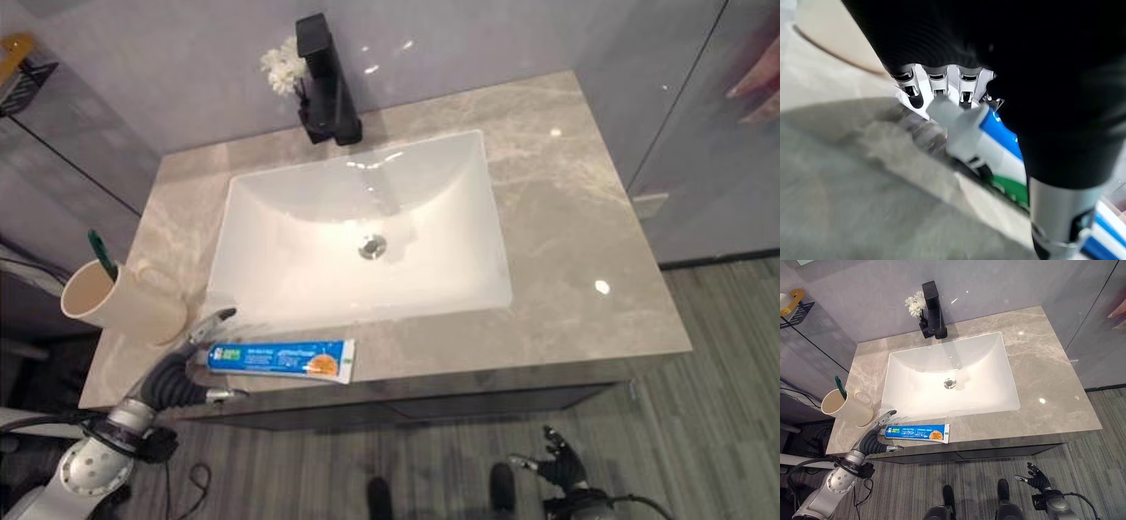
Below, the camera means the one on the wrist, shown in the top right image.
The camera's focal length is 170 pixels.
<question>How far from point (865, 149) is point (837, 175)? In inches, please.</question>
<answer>1</answer>
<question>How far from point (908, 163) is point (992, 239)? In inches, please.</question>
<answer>4</answer>
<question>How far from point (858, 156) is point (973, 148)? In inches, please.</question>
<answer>3</answer>
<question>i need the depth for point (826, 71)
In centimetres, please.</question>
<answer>13</answer>
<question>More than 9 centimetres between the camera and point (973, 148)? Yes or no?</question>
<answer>yes</answer>
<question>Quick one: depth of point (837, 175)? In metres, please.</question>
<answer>0.11</answer>
